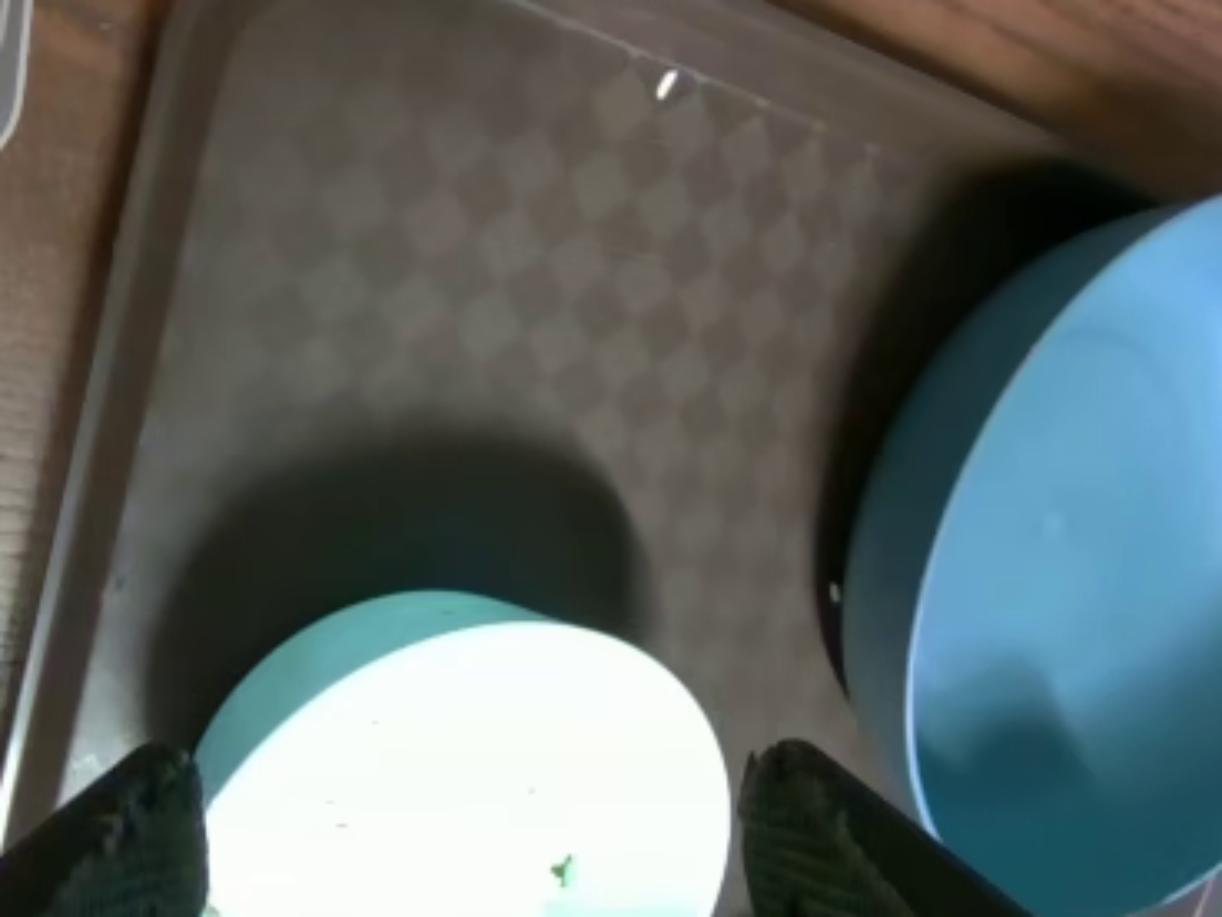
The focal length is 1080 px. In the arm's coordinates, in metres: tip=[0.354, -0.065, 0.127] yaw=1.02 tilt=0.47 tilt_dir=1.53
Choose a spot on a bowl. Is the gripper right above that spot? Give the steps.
Bowl: pixel (1157, 483)
Going straight down, the gripper lands at: (187, 444)
Offset right in the picture ≈ 0.289 m
Offset up in the picture ≈ -0.039 m
Picture right, in the arm's axes = (cos(yaw), sin(yaw)) = (cos(1.02), sin(1.02)) = (0.523, 0.852)
Picture up, in the arm's axes = (-sin(yaw), cos(yaw)) = (-0.852, 0.523)
Move = offset right × picture right + offset up × picture up = 0.289 × (0.523, 0.852) + (-0.039) × (-0.852, 0.523) = (0.184, 0.226) m
New position = tip + move = (0.354, -0.065) + (0.184, 0.226) = (0.538, 0.161) m
Length of the move = √(0.184² + 0.226²) = 0.291 m
Lined up (within 0.02 m)? 0.291 ≥ 0.02, so no
